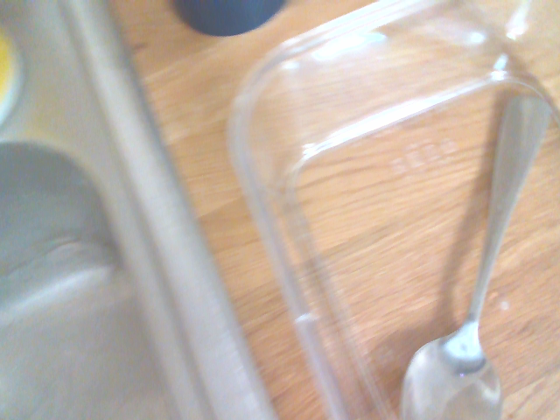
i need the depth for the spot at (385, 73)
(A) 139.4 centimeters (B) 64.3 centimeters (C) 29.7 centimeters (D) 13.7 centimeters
(C)
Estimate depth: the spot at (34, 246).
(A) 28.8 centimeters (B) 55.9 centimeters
(A)
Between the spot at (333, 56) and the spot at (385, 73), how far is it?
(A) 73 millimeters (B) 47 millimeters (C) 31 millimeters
(C)
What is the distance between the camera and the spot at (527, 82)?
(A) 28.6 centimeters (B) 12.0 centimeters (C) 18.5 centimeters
(A)
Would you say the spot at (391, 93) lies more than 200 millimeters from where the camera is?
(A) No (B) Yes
(B)
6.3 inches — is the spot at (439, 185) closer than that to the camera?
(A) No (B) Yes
(A)
